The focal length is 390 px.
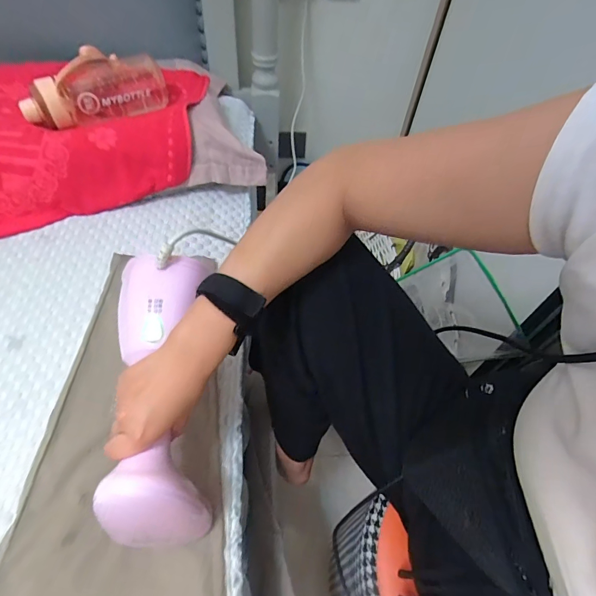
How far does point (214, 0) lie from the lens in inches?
30.08

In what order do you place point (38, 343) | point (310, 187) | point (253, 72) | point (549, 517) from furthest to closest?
point (253, 72), point (38, 343), point (310, 187), point (549, 517)

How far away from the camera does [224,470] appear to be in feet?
1.50

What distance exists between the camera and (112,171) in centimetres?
62.3

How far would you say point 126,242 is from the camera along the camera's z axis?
24.19 inches

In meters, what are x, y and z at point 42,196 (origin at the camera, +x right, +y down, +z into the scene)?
(-0.402, -0.159, 0.606)

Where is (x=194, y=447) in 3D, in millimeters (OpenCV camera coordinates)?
(-125, 182, 463)

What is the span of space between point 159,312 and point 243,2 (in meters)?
0.67

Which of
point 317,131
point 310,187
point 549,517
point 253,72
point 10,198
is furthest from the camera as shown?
point 317,131

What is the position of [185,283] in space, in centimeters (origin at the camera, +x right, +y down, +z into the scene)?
(-11.6, -1.5, 39.8)

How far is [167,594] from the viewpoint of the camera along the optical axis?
37.3 cm

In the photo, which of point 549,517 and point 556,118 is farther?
point 549,517

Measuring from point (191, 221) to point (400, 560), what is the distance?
0.58 meters

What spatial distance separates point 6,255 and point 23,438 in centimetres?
29.7

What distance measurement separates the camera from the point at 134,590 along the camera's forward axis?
0.37 metres

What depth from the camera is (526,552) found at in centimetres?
29.4

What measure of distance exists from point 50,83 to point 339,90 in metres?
0.72

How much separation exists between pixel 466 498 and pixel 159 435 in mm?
277

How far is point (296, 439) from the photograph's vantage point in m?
0.57

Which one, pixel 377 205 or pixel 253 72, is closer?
pixel 377 205

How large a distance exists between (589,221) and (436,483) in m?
0.28

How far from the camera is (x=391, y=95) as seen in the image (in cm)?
127.6

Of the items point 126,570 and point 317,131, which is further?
point 317,131
